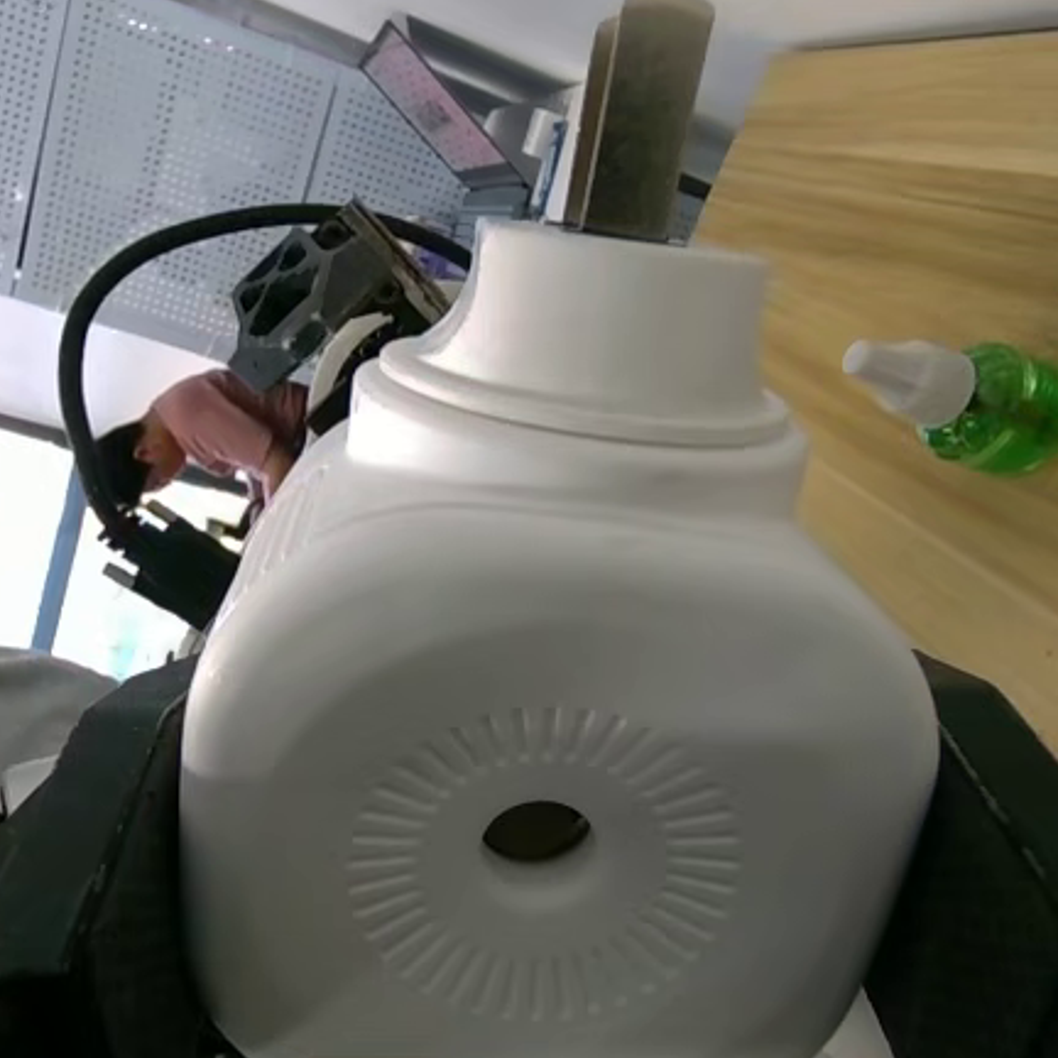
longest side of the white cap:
40 mm
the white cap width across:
24 mm
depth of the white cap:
313 mm
